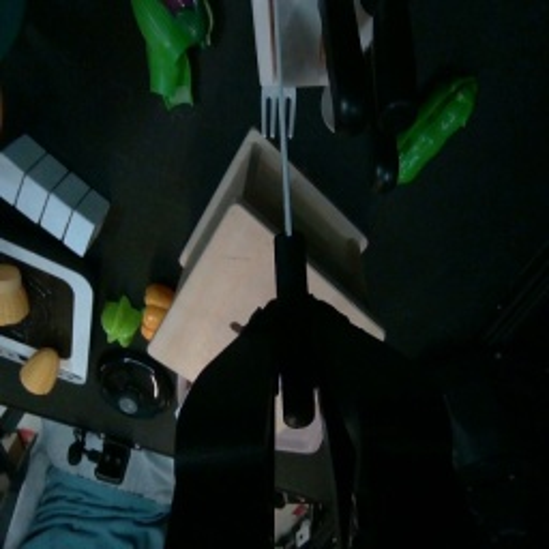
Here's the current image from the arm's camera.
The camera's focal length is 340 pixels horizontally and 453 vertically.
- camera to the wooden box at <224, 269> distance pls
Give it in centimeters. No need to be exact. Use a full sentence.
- In this image, the depth of the wooden box at <224, 269> is roughly 24 cm.
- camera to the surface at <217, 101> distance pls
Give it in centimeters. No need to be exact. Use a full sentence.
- In this image, the depth of the surface at <217, 101> is roughly 29 cm.
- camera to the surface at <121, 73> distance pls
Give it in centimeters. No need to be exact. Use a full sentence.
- In this image, the depth of the surface at <121, 73> is roughly 29 cm.
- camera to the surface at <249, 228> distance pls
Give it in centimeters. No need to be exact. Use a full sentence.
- In this image, the depth of the surface at <249, 228> is roughly 23 cm.
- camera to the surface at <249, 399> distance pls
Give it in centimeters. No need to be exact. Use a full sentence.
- In this image, the depth of the surface at <249, 399> is roughly 8 cm.
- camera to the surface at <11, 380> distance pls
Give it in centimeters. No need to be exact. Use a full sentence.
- In this image, the depth of the surface at <11, 380> is roughly 50 cm.
